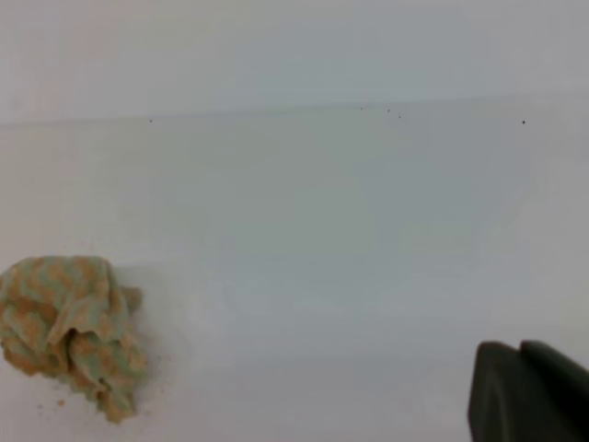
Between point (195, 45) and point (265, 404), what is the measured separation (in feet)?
1.106

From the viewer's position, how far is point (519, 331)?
1.166 feet

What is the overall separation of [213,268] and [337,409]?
14.1cm

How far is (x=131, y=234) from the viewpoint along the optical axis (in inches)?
17.03

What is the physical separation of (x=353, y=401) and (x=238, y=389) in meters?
0.069

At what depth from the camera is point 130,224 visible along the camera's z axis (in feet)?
1.441

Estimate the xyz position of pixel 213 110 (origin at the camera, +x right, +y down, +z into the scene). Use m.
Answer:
(-0.068, -0.122, 0.536)

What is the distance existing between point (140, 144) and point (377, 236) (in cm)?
22.7

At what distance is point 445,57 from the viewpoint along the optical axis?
519mm

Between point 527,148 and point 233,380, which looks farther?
point 527,148

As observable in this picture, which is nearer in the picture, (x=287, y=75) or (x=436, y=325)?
(x=436, y=325)

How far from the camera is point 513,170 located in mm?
462

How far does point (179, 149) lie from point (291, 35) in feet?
0.477

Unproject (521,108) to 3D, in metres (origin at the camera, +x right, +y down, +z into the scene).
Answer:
(0.215, -0.118, 0.514)

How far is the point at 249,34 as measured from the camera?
1.674 feet

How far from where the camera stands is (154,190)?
461mm

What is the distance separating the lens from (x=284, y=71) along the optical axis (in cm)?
52.9

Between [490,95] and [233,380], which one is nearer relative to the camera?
[233,380]

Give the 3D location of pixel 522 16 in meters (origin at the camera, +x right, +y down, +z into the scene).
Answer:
(0.210, -0.195, 0.497)

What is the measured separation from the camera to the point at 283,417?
1.061 ft

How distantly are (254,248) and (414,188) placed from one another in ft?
0.465
